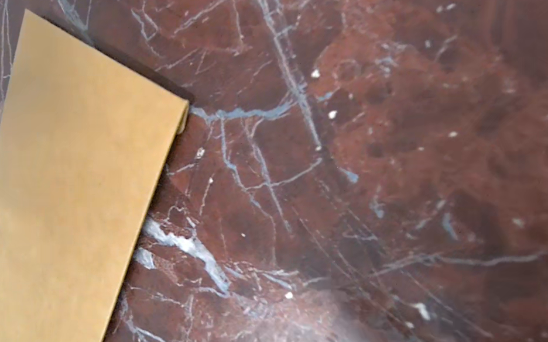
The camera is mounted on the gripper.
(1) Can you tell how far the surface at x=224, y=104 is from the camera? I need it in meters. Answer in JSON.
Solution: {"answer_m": 0.166}
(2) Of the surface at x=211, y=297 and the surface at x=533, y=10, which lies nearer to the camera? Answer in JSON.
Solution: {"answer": "surface at x=533, y=10"}
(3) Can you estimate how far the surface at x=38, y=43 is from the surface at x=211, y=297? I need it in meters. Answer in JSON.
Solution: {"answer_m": 0.195}
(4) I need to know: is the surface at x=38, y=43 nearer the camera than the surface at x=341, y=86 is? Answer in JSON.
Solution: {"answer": false}
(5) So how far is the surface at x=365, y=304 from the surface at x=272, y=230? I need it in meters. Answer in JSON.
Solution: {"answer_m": 0.041}
